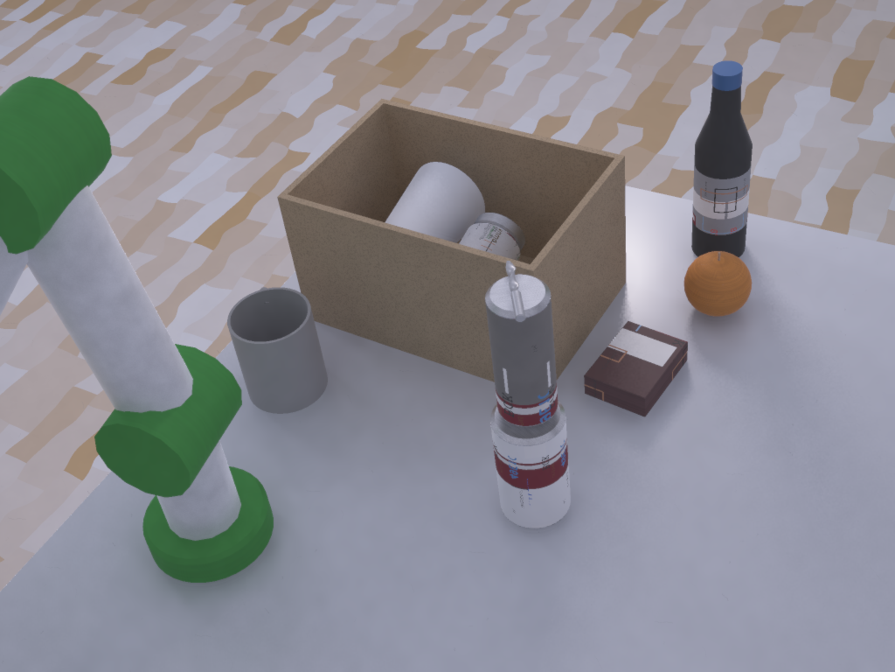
the can at (532, 470) distance from viewpoint:
1.08 m.
point (376, 26) range from camera:
3.36 m.
camera depth of the bottle at (722, 169):
1.30 m.
depth reading for the box at (635, 368):
1.24 m.
point (519, 244) depth value:
1.31 m.
point (584, 188) distance from viewpoint:
1.31 m.
